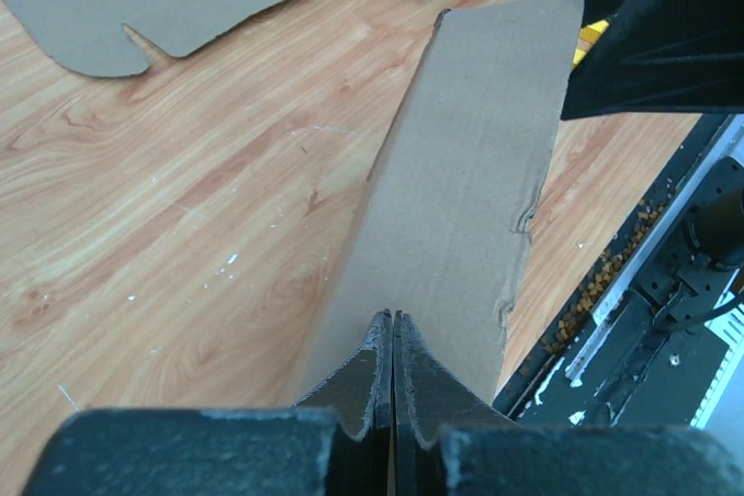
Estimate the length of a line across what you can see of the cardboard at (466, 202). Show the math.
Actual size ≈ 5.9 cm
Opposite edges: (368, 179), (530, 218)
Size in pixels = sqrt((530 - 368)^2 + (218 - 179)^2) = 167 px
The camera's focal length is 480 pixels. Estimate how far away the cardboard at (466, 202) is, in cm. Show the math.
Distance = focal length * actual size / size in pixels = 480 * 5.9 / 167 = 17.0 cm
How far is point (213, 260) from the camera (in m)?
0.339
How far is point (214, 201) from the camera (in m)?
0.351
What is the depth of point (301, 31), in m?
0.415
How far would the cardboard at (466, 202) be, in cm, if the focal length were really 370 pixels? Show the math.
Distance = focal length * actual size / size in pixels = 370 * 5.9 / 167 = 13.1 cm
